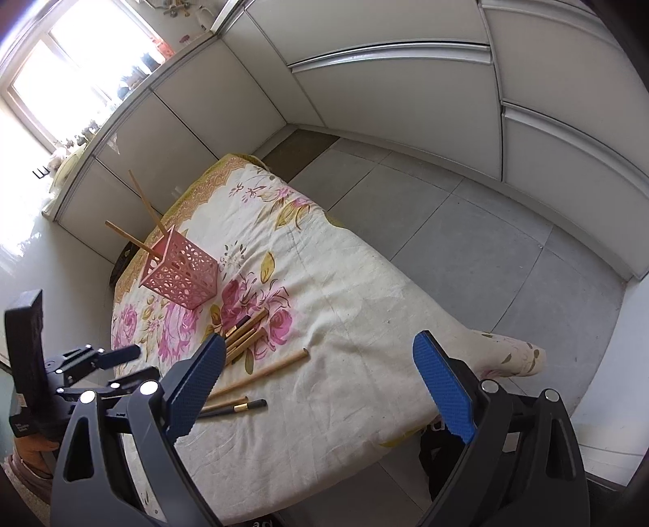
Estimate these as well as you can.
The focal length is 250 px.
The distance between the lens and the surface at (254, 119) is 108.6 cm.
In the real scene, the surface at (402, 457) and the surface at (481, 250) are separated by 48.2 cm, point to point.
The surface at (281, 104) appears at a camera distance of 102.9 cm.
The camera sees the surface at (226, 135) at a depth of 105.9 cm.
Of the surface at (454, 187) and the surface at (142, 324), the one with the larger depth is the surface at (454, 187).
The camera is separated from the surface at (402, 457) by 36.5 cm.
